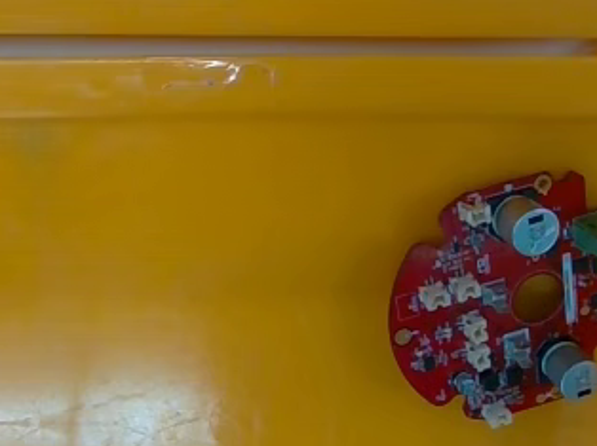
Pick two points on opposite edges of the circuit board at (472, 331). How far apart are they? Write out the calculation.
Actual size ≈ 7.7 cm
Endpoints: (414, 389), (572, 232)
Apparent size = √((572 − 414)² + (389 − 232)²) = 223 px
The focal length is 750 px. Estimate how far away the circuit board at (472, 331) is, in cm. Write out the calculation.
Depth = focal length × actual size / apparent size = 750 × 7.7 / 223 = 25.9 cm
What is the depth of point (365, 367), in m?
0.276
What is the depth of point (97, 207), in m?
0.252
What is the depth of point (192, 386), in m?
0.278
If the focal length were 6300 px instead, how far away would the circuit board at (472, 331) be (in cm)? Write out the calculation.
Depth = focal length × actual size / apparent size = 6300 × 7.7 / 223 = 217.5 cm
